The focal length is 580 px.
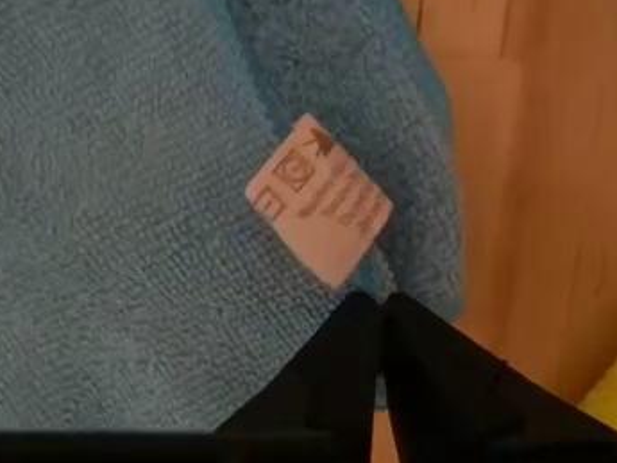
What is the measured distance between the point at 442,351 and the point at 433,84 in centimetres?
5.3

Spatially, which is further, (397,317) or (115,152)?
(115,152)

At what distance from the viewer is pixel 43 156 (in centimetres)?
11.6

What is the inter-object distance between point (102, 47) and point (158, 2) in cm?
1.4

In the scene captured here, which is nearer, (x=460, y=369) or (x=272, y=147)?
(x=460, y=369)

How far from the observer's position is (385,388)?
101 millimetres

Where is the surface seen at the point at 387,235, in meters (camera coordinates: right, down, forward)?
(0.015, 0.001, 0.112)

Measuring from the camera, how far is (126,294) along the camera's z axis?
120mm

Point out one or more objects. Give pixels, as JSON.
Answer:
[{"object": "white label", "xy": [319, 199]}]

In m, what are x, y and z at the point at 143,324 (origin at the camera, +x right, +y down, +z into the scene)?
(-0.034, 0.019, 0.121)

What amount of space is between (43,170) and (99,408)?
5.1 cm

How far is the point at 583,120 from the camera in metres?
0.110

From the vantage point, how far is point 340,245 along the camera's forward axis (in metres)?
0.108

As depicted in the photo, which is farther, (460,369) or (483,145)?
(483,145)

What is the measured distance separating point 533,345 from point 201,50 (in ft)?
0.292

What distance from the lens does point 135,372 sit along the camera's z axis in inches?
4.82

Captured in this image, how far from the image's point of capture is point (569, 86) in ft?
0.357

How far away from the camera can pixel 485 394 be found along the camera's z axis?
0.066m
